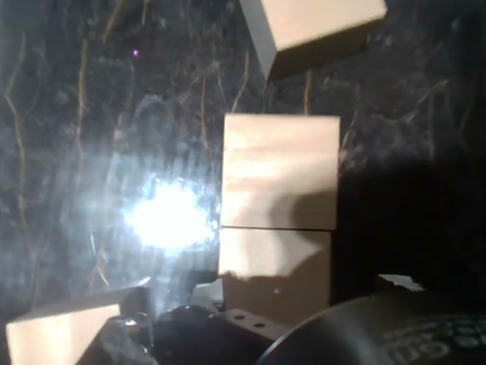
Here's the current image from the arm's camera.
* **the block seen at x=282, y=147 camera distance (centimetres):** 24.0
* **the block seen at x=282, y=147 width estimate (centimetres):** 6.0
